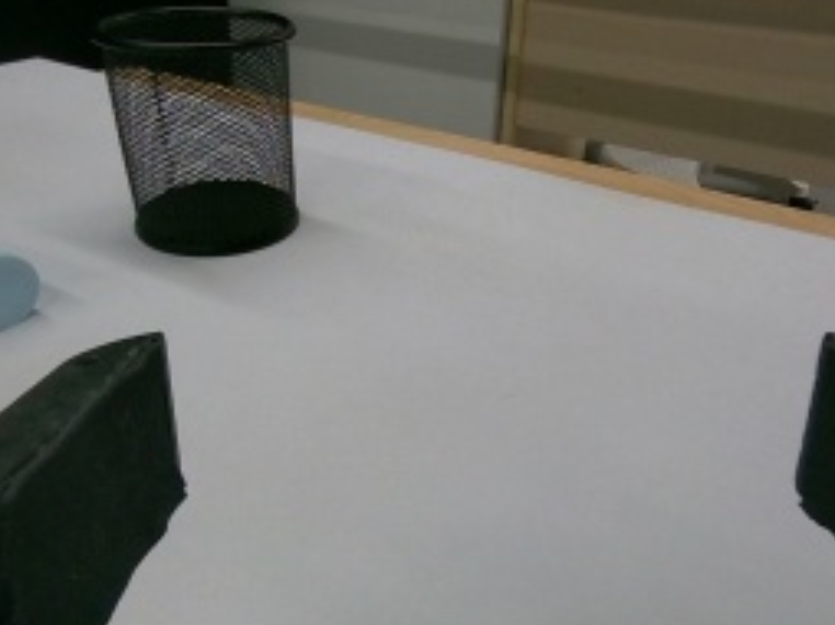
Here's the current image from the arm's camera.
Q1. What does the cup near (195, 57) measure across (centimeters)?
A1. ~7.7 cm.

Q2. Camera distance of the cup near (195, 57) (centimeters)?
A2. ~29.5 cm.

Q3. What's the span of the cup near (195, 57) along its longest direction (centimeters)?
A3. ~12.7 cm.

